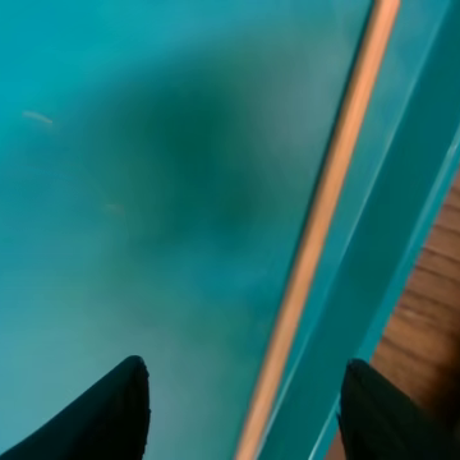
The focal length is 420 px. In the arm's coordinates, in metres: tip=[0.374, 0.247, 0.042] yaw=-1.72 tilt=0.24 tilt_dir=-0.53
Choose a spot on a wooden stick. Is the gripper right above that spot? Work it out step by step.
Wooden stick: pixel (279, 352)
Spot straight below the gripper: (230, 304)
Error right in the image ≈ 0.016 m
Error up in the image ≈ -0.018 m
Image right, in the arm's axes = (cos(yaw), sin(yaw)) = (cos(-1.72), sin(-1.72)) = (-0.149, -0.989)
Image up, in the arm's axes = (-sin(yaw), cos(yaw)) = (0.989, -0.149)
Move = error right × image right + error up × image up = 0.016 × (-0.149, -0.989) + (-0.018) × (0.989, -0.149) = (-0.020, -0.013) m
Goal = tip + move = (0.374, 0.247) + (-0.020, -0.013) = (0.354, 0.234) m
Distance to move = √((-0.020)² + (-0.013)²) = 0.024 m
Lined up (within 0.02 m)? 0.024 ≥ 0.02, so no
